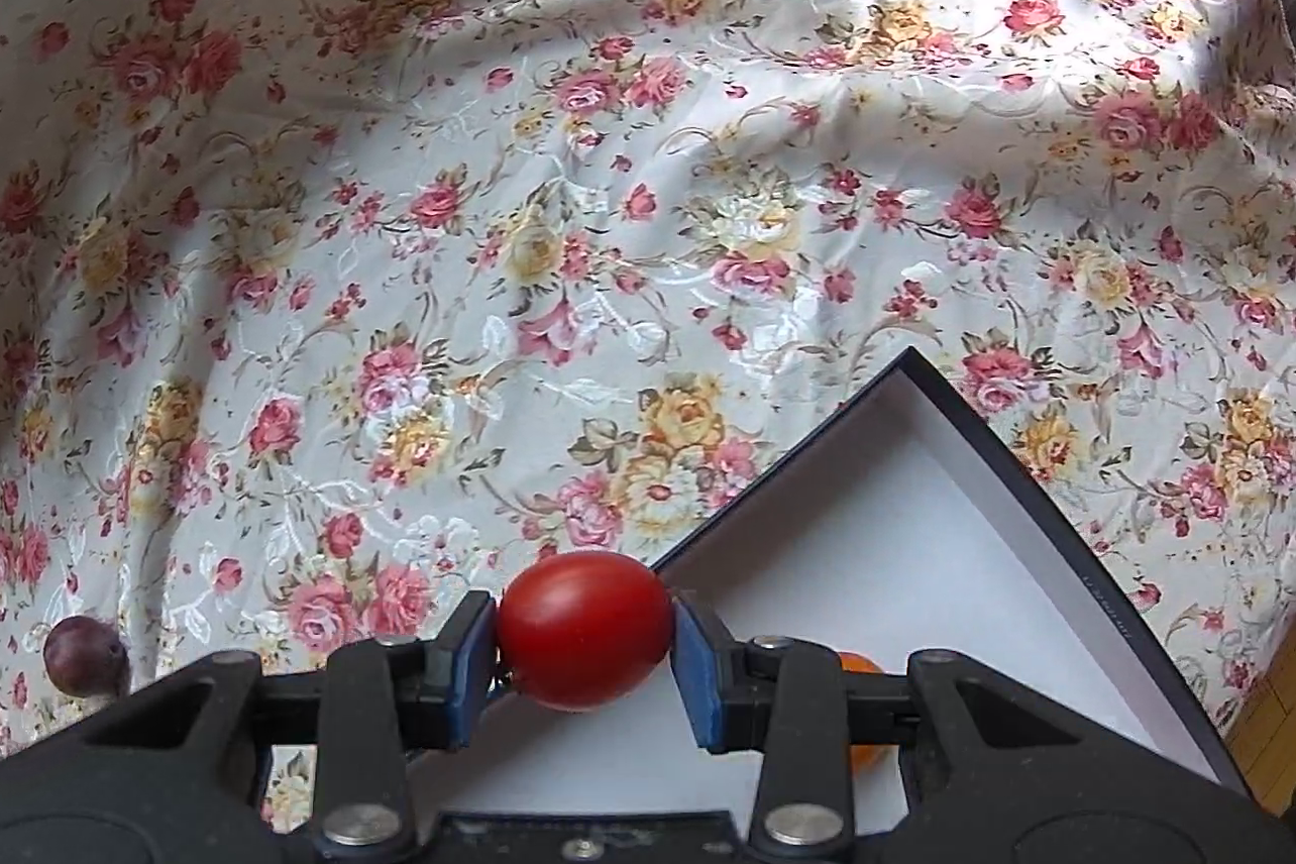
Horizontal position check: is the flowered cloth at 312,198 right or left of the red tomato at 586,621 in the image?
Left
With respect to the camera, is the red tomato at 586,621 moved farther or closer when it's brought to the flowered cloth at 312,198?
Farther
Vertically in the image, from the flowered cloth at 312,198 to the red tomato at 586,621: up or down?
Down
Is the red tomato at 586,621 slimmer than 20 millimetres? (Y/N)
N
